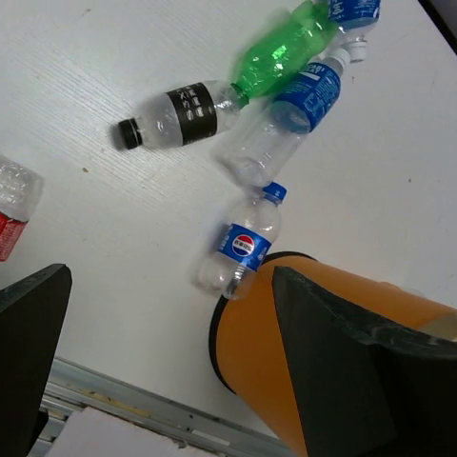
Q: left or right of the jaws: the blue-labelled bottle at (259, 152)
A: Right
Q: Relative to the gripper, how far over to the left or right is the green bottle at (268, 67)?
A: Right by 103 mm
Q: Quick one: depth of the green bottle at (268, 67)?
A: 441 mm
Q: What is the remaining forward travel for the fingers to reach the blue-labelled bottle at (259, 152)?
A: 294 mm
